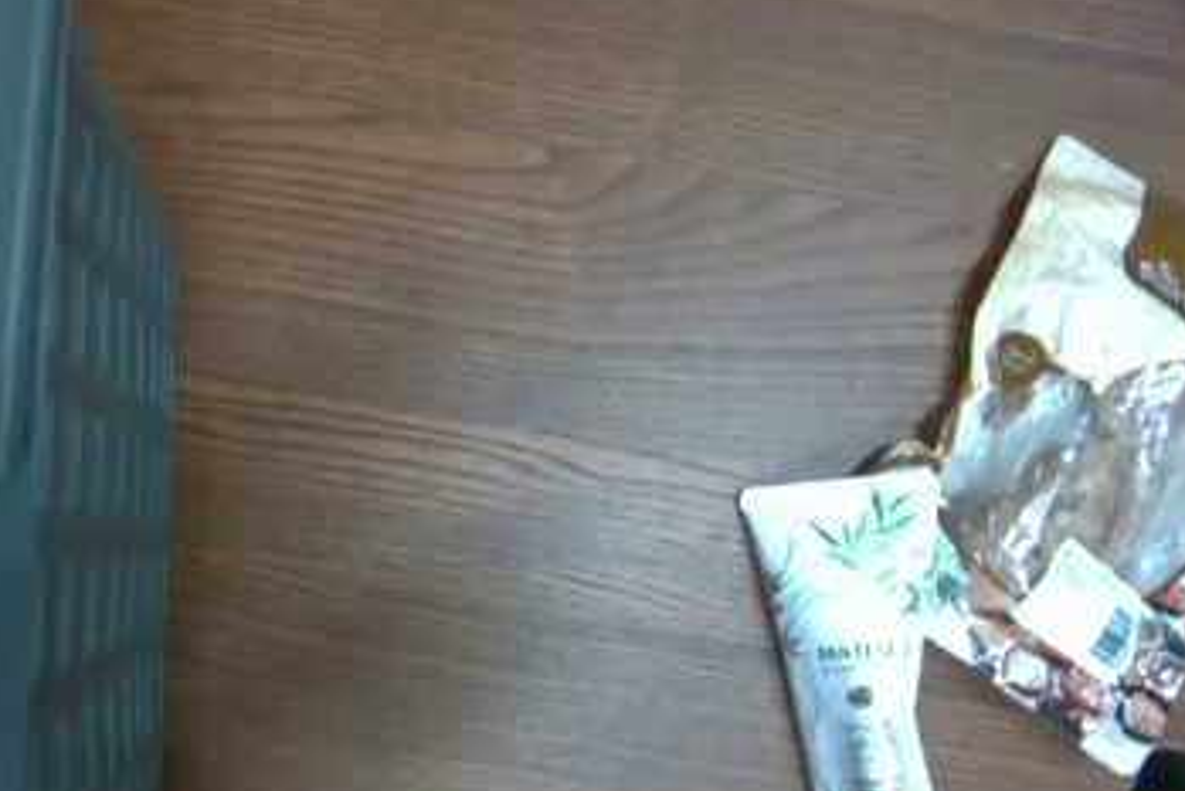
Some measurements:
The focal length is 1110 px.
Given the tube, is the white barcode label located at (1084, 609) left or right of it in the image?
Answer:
Right
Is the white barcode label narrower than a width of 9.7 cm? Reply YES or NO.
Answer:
YES
